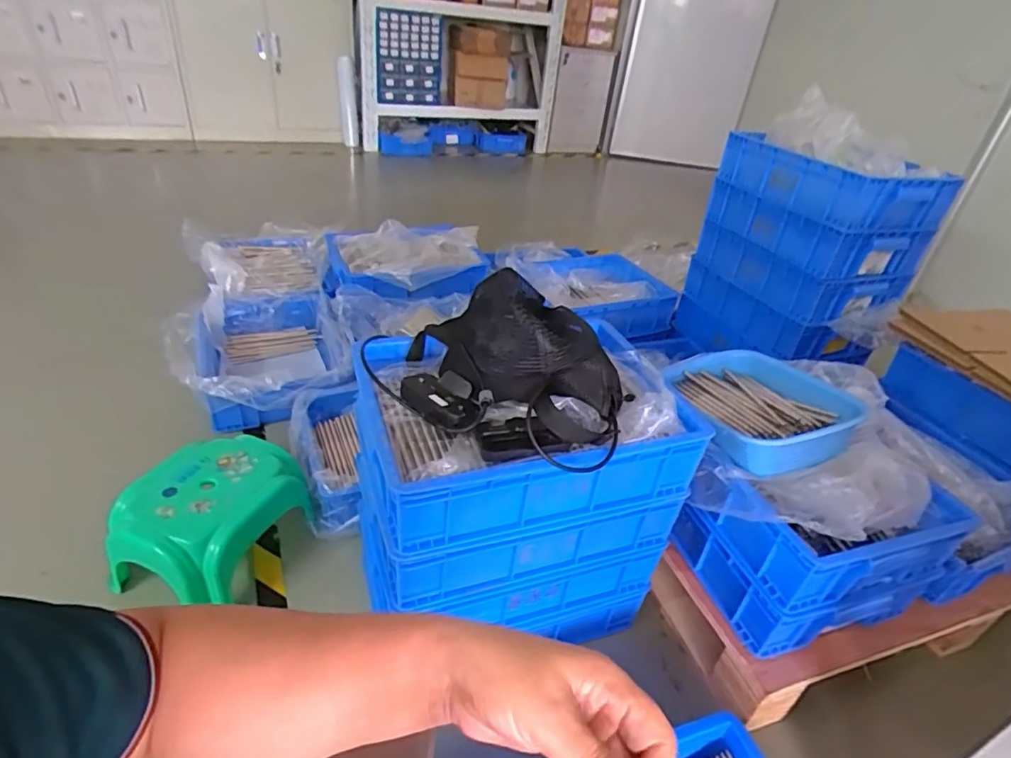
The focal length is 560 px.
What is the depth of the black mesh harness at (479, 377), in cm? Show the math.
Edge pixels: (380, 334), (579, 472)
Real span ≈ 30.5 cm
Span in the image = √((579 - 380)² + (472 - 334)²) = 242 px
Depth = focal length · real span / span in the image = 560 · 30.5 / 242 = 70.6 cm
